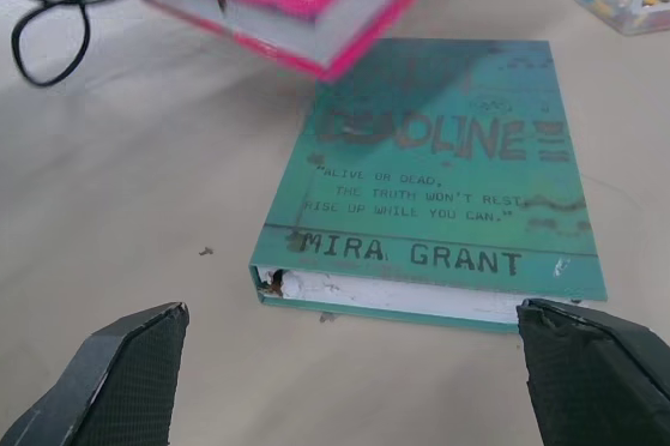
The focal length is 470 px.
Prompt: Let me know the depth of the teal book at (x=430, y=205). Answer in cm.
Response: It's roughly 23.7 cm from the lens.

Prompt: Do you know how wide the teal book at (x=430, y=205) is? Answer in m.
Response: Best guess: 0.155 m.

